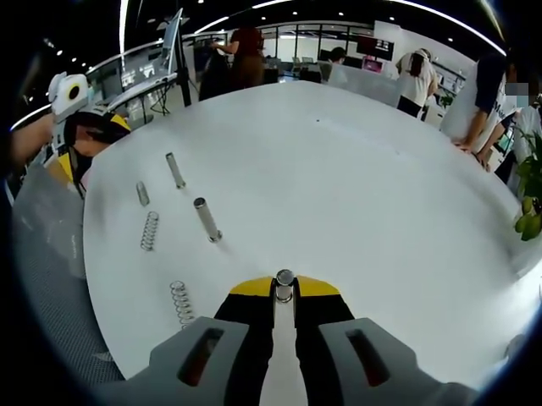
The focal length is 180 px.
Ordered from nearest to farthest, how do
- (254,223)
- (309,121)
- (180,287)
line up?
(180,287)
(254,223)
(309,121)

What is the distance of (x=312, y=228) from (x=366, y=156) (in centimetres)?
21.8

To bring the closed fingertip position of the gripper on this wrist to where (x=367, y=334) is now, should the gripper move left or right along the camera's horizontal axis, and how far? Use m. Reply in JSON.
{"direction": "right", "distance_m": 0.028}

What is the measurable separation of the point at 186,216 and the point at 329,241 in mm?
175

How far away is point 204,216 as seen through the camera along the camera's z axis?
15.7 cm

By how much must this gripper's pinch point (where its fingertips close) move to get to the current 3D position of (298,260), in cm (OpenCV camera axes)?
(1.6, 0.0, 4.7)

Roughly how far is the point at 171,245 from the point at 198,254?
0.128 feet

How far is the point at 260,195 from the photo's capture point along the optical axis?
0.237m

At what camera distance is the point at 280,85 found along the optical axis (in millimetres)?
810

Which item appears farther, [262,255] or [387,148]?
[387,148]

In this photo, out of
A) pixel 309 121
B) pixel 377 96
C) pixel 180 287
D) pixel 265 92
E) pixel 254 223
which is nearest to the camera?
pixel 180 287

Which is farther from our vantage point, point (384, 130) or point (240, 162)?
point (384, 130)

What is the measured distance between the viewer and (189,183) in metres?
0.253

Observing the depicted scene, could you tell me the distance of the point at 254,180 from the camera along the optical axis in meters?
0.258

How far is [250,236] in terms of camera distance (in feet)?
0.629

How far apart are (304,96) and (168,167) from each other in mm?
584

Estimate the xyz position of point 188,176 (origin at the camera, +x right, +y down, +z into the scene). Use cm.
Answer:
(-14.6, -3.8, 26.4)

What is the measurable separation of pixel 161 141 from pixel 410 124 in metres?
0.877

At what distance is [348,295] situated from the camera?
0.145 metres

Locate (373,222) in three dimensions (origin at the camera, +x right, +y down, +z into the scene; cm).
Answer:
(12.1, 2.9, 20.7)

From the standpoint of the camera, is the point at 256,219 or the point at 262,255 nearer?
the point at 262,255

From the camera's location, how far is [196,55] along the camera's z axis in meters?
3.510

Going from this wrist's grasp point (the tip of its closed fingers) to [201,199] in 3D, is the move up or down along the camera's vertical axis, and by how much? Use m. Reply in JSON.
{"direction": "up", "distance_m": 0.062}

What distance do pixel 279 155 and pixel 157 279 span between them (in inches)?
10.41

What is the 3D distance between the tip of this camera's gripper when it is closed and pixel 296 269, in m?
0.043

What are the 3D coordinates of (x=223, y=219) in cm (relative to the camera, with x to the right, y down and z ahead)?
(-6.5, 2.4, 20.7)

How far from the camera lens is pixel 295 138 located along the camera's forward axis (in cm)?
35.7
